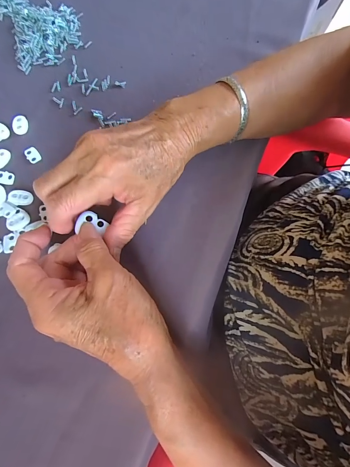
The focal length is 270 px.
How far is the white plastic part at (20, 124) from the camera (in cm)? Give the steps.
Edge pixels: (20, 115), (20, 135)
Actual span ≈ 2.2 cm
Span in pixels = 135 - 115 = 20 px
Depth = focal length × actual span / span in pixels = 270 × 2.2 / 20 = 29.7 cm
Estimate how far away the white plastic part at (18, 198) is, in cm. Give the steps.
Edge pixels: (7, 197), (33, 197)
Actual span ≈ 2.6 cm
Span in pixels = 33 - 7 = 26 px
Depth = focal length × actual span / span in pixels = 270 × 2.6 / 26 = 27.0 cm
